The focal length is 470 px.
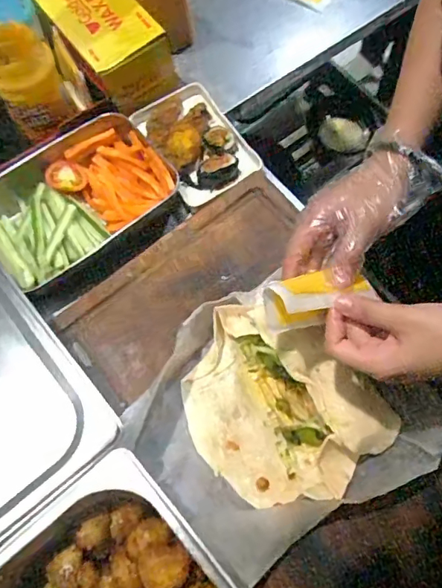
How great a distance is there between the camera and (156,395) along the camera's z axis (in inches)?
18.86

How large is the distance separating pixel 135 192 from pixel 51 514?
14.57 inches

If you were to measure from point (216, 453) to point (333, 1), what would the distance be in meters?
0.68

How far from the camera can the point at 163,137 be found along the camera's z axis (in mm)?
612

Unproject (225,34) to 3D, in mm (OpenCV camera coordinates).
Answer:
(7, -377, 678)

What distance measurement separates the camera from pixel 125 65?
1.888ft

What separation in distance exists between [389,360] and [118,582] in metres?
0.27

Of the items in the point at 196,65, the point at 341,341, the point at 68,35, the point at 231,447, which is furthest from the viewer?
the point at 196,65

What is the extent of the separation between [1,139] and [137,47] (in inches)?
8.24

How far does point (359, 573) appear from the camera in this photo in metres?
0.43

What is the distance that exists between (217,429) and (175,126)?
38.4 cm

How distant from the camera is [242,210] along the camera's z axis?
55.1cm

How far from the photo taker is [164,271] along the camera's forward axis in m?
0.53

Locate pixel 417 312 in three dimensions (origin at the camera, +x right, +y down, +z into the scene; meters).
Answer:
(0.140, 0.013, 0.326)

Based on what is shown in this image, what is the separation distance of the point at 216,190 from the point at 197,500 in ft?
1.17

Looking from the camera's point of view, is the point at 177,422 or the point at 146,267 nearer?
the point at 177,422

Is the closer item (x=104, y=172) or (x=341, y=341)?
(x=341, y=341)

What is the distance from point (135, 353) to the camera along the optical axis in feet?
1.70

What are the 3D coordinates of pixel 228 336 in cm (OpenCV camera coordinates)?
(0.8, 4.3, 48.3)

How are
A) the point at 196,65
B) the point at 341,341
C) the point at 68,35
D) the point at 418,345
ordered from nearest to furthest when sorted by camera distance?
1. the point at 418,345
2. the point at 341,341
3. the point at 68,35
4. the point at 196,65

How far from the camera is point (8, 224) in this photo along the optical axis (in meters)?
0.58

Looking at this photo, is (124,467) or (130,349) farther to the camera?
(130,349)

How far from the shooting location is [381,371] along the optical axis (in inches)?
12.97
